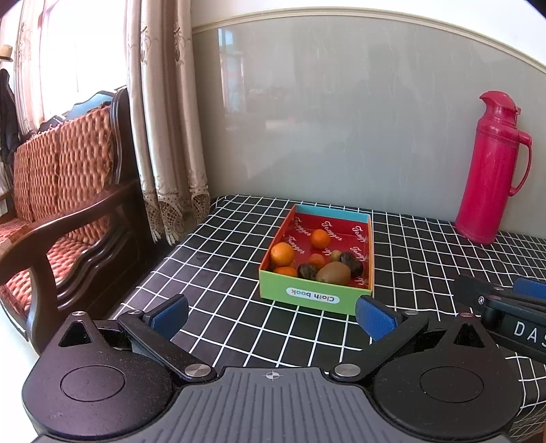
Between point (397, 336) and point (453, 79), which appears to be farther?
point (453, 79)

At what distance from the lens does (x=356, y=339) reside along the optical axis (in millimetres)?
322

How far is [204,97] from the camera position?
2.205 ft

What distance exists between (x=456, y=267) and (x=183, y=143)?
780mm

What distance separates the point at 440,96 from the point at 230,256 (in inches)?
25.18

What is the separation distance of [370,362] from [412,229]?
0.595m

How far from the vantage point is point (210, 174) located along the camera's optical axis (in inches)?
31.23

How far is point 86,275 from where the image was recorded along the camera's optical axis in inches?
24.61

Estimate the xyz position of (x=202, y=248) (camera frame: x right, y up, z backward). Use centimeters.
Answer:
(-14.6, -2.9, -51.7)

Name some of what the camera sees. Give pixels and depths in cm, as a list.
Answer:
- box [315,300]: 36.0 cm
- checked tablecloth [212,272]: 45.1 cm

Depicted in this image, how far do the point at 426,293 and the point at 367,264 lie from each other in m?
0.125

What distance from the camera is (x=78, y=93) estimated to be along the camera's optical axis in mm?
904

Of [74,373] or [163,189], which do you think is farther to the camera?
[163,189]

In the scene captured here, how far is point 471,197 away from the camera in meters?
0.492

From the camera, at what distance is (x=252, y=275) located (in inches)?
17.50

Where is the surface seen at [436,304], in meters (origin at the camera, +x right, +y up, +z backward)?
(0.279, -0.118, -0.360)

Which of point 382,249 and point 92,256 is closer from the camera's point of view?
point 382,249

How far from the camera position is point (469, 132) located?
48.0 cm
